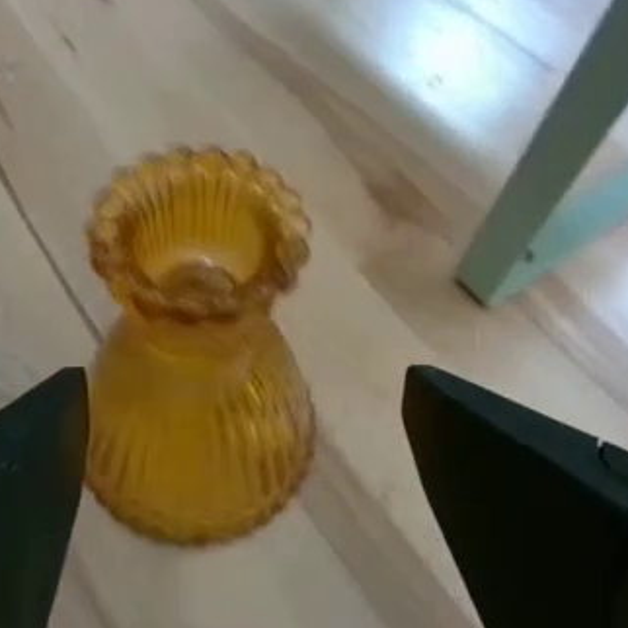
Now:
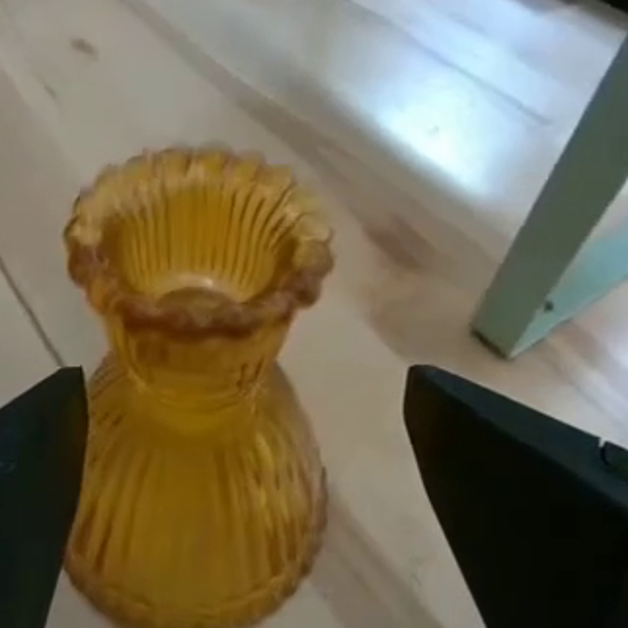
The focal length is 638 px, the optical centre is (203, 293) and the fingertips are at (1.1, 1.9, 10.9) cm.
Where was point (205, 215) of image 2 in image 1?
[204, 207]
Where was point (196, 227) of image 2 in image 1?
[196, 216]
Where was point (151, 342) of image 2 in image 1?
[157, 324]
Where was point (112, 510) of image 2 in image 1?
[128, 443]
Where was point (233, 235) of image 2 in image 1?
[227, 224]
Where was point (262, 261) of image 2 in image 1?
[252, 248]
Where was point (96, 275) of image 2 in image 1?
[115, 271]
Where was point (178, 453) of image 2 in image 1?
[183, 400]
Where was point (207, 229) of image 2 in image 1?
[206, 218]
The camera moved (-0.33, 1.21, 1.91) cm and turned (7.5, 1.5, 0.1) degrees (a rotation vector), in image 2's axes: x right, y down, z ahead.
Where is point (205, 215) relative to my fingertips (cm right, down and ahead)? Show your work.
Match in image 1: (204, 207)
Lens distortion: small
Corrected for the turn = (204, 207) rotated by (-7.5, -1.5, -0.1) degrees = (187, 291)
Shift in y = 291 - 215 = 76 px
Pixels from centre = 291 - 293 = -2 px
Depth = (focal length · move down - pixels from centre · move ahead) / shift = (638 · 1.21 - (-2) · 1.91) / 76 = (771.98 - (-3.82)) / 76 = 775.8 / 76 = 10.2 cm
Right of the camera = (x - centre x) · depth / focal length = (205 - 203) · 10.2 / 638 = 0.0 cm
Down from the camera = (y - centre y) · depth / focal length = (215 - 293) · 10.2 / 638 = -1.2 cm
From the fingertips = (right, down, depth) - fingertips = (0.0, -1.2, 10.2) - (1.1, 1.9, 10.9) = (-1.1, -3.1, -0.7) cm
Between the fingers? no
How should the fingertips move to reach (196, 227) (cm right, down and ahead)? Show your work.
Match in image 1: (196, 216)
Lens distortion: small
Corrected for the turn = (196, 216) rotated by (-7.5, -1.5, -0.1) degrees = (179, 300)
Shift in y = 300 - 227 = 73 px
Pixels from centre = 300 - 293 = 7 px
Depth = (focal length · move down - pixels from centre · move ahead) / shift = (638 · 1.21 - 7 · 1.91) / 73 = (771.98 - 13.37) / 73 = 758.61 / 73 = 10.4 cm
Right of the camera = (x - centre x) · depth / focal length = (196 - 203) · 10.4 / 638 = -0.1 cm
Down from the camera = (y - centre y) · depth / focal length = (227 - 293) · 10.4 / 638 = -1.1 cm
From the fingertips = (right, down, depth) - fingertips = (-0.1, -1.1, 10.4) - (1.1, 1.9, 10.9) = (-1.2, -3.0, -0.5) cm
Between the fingers? no
